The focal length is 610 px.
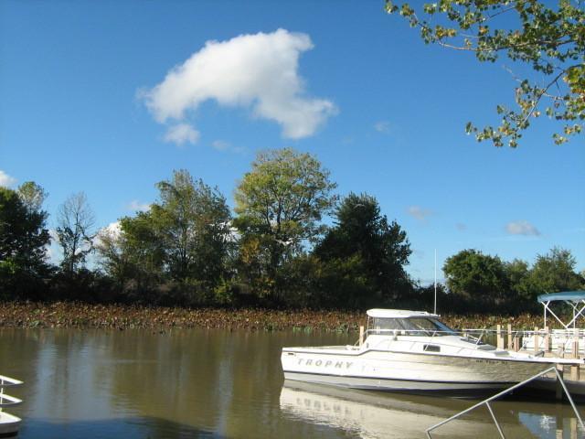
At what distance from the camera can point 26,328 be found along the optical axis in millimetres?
31984

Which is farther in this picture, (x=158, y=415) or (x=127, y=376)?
(x=127, y=376)

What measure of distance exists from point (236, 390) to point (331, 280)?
35400mm

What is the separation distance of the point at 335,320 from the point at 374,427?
92.8 feet

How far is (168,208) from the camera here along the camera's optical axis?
171 ft

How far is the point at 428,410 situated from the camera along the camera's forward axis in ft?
51.0

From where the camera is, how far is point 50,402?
14.6 metres

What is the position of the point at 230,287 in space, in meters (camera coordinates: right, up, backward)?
(-5.04, -5.56, -50.25)

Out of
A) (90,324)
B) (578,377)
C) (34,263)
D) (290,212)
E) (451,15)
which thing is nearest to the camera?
(451,15)

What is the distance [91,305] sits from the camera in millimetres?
41375

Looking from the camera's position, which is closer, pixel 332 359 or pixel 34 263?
pixel 332 359

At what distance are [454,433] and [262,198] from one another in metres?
42.9

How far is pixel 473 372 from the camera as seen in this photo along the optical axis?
16.2m

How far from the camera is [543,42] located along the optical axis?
37.1 ft

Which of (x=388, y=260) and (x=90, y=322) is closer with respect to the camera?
(x=90, y=322)

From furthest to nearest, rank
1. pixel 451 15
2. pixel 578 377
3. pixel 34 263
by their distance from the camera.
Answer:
pixel 34 263 > pixel 578 377 > pixel 451 15

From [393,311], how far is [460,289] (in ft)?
175

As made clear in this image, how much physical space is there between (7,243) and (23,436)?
37.4 meters

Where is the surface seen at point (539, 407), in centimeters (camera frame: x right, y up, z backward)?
(649, -493, -1614)

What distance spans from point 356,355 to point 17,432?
9718mm

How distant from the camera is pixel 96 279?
1866 inches

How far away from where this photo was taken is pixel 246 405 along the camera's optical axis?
15242 millimetres

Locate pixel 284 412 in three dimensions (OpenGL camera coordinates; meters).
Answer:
(-0.19, -4.62, -14.75)
